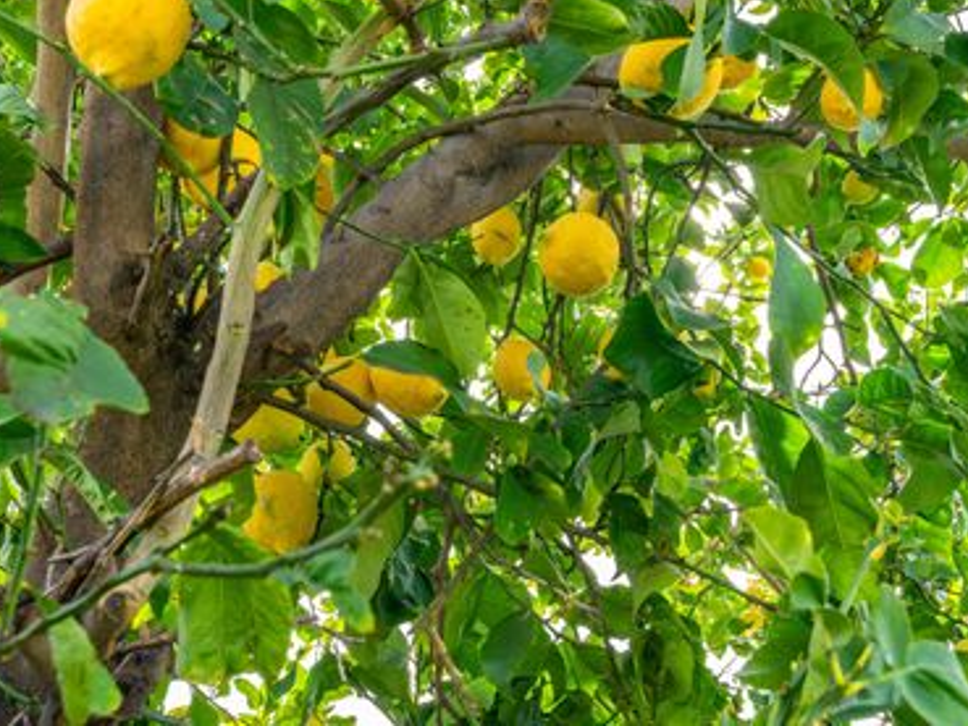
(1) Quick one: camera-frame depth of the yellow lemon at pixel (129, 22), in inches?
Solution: roughly 48.1in
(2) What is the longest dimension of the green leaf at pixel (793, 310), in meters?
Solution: roughly 0.092m
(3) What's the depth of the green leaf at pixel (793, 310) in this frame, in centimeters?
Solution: roughly 125.7cm
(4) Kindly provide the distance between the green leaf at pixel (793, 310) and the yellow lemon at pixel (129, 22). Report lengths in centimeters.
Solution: roughly 42.1cm
